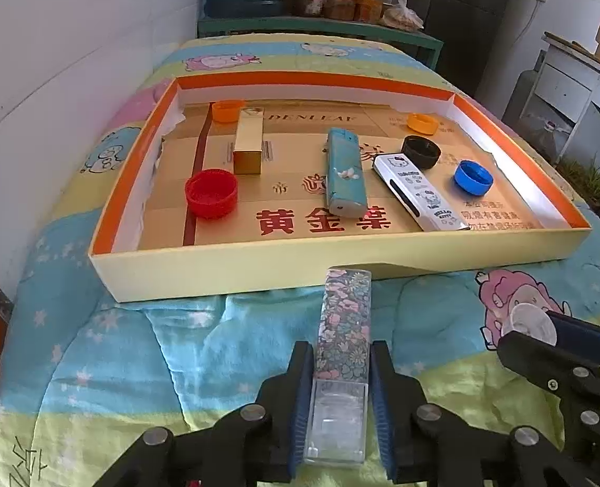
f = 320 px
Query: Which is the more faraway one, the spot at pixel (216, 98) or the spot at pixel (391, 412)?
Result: The spot at pixel (216, 98).
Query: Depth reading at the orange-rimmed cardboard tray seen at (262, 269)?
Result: About 13.4 cm.
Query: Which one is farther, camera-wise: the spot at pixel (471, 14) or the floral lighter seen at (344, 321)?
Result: The spot at pixel (471, 14).
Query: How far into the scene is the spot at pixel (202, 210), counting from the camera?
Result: About 17.1 cm.
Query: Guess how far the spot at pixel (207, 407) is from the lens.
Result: About 10.8 cm.
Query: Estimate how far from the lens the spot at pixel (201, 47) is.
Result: About 52.1 cm.
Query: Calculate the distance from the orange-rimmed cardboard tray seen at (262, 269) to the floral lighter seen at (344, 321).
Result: About 4.0 cm.
